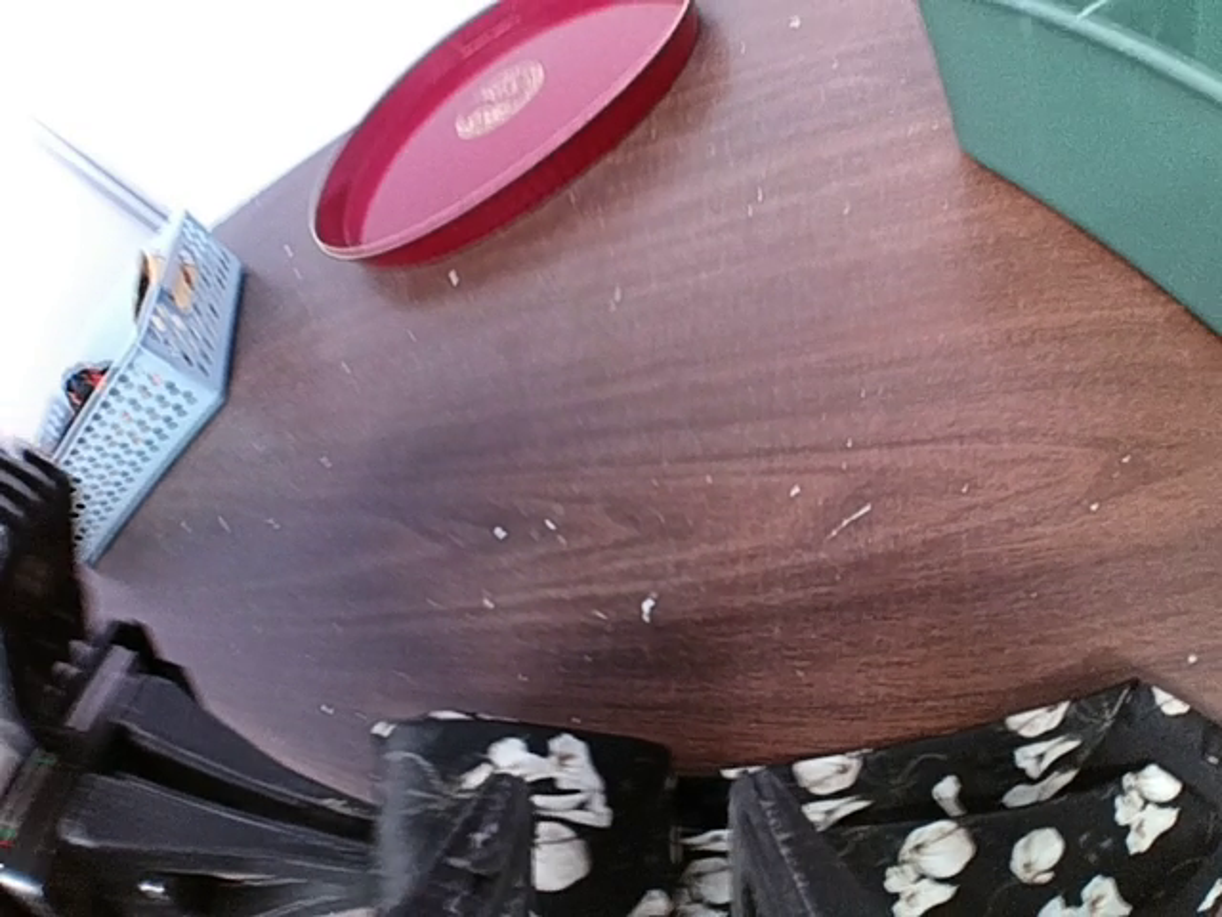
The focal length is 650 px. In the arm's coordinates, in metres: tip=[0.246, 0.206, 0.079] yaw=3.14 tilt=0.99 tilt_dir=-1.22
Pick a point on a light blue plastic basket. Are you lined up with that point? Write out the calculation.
Light blue plastic basket: pixel (167, 386)
Spot straight below the gripper: (767, 786)
Offset right in the image ~ -0.367 m
Offset up in the image ~ 0.227 m
Image right, in the arm's axes = (cos(yaw), sin(yaw)) = (cos(3.14), sin(3.14)) = (-1.000, 0.002)
Image up, in the arm's axes = (-sin(yaw), cos(yaw)) = (-0.002, -1.000)
Move = offset right * image right + offset up * image up = -0.367 * (-1.000, 0.002) + 0.227 * (-0.002, -1.000) = (0.367, -0.228) m
New position = tip + move = (0.246, 0.206) + (0.367, -0.228) = (0.613, -0.022) m
Distance to move = sqrt(0.367**2 + (-0.228)**2) = 0.432 m
Lined up (within 0.02 m)? 0.432 >= 0.02, so no
